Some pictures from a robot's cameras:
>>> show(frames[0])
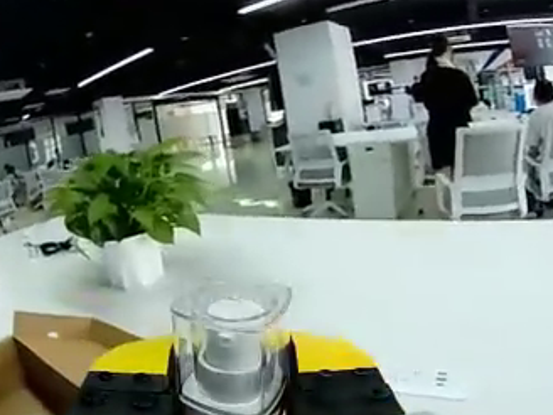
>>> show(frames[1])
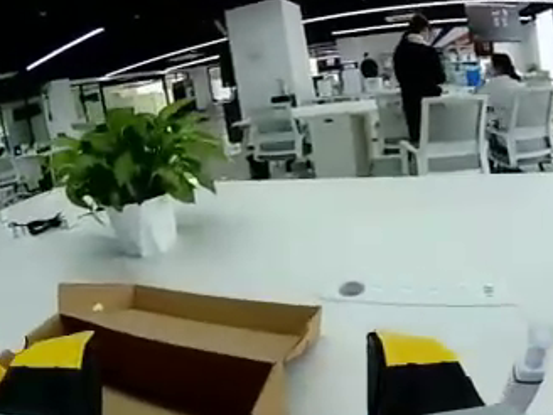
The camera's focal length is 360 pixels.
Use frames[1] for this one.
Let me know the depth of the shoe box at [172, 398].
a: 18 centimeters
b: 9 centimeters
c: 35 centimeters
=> c
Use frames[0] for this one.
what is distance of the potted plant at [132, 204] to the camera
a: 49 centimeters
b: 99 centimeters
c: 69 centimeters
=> c
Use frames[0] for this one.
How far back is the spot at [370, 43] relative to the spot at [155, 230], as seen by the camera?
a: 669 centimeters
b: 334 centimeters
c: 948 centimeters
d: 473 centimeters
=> d
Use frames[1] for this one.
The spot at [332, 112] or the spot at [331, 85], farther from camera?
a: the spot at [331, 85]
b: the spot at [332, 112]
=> a
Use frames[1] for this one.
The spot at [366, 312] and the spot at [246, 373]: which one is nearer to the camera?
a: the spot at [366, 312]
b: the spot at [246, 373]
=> b
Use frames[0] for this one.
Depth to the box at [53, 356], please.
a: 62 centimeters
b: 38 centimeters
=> b
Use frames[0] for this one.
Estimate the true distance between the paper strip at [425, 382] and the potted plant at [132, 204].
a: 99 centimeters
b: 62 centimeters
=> b
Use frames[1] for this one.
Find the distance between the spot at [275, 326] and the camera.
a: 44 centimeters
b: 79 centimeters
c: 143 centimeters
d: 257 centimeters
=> a
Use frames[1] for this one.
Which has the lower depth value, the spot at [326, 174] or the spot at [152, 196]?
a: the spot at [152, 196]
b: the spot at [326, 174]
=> a
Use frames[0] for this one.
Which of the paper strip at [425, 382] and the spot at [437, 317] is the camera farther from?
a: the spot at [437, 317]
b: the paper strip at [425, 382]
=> a
